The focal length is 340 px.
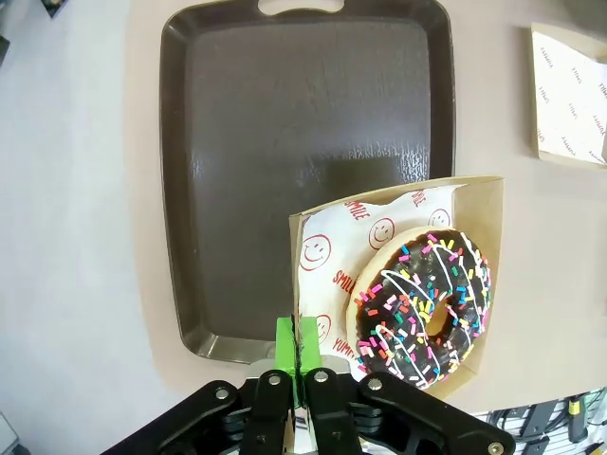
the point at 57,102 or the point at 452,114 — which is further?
the point at 57,102

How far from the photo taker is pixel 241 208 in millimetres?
352

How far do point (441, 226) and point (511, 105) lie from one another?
225mm

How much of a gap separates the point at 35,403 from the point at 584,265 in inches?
61.09

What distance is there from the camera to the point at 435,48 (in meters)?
0.28

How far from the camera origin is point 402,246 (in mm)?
155

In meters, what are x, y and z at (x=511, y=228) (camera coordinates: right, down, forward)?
(0.225, -0.003, 0.323)

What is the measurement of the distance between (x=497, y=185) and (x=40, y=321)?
1016 mm

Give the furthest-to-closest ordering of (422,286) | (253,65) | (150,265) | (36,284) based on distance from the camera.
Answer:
1. (36,284)
2. (150,265)
3. (253,65)
4. (422,286)

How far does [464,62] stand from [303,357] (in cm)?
32.0

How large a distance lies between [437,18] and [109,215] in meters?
0.62

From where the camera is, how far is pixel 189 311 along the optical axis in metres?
0.38

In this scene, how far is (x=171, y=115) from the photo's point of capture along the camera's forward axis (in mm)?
323

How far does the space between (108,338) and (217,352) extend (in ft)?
1.52

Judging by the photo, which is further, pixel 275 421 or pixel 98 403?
pixel 98 403

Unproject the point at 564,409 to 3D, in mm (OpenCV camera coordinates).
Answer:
(587, 400, 528)

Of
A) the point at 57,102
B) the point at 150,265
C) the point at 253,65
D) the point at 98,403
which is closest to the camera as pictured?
the point at 253,65

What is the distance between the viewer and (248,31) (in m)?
0.31

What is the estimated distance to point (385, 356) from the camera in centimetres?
16.3

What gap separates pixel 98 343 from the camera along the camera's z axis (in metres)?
0.69

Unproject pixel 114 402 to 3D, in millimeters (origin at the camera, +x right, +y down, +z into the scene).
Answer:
(-519, 470, 762)

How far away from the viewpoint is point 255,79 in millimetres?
319
